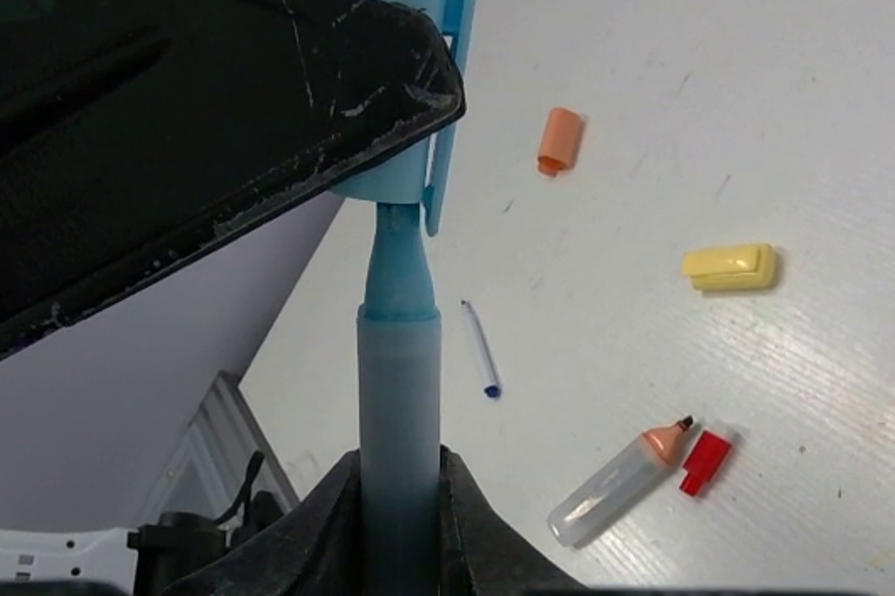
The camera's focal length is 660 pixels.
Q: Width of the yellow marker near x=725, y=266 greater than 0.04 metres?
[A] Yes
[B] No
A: B
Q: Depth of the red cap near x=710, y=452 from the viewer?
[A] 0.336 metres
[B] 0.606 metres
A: A
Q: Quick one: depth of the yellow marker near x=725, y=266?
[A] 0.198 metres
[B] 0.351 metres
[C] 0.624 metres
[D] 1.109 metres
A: B
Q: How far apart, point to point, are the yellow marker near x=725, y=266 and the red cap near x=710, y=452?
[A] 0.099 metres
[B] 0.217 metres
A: A
